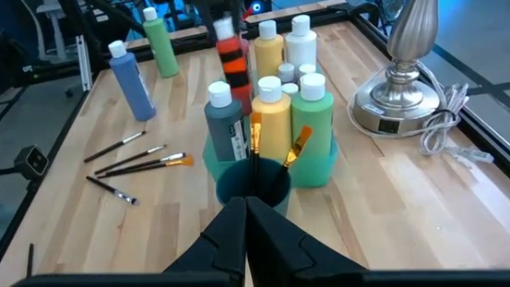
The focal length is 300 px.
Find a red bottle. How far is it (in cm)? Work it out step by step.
Position in the image: (230, 52)
Edges: (223, 70), (245, 63)
Size in pixels = √((245 - 223)² + (70 - 63)²) = 23 px
True size ≈ 3.0 cm
Distance from the camera = focal length · true size / size in pixels = 300 · 3.0 / 23 = 39.1 cm
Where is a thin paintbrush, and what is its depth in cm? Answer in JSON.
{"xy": [150, 150], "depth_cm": 56.3}
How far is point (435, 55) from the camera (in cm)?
210.4
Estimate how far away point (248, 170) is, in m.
0.35
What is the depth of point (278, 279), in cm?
6.7
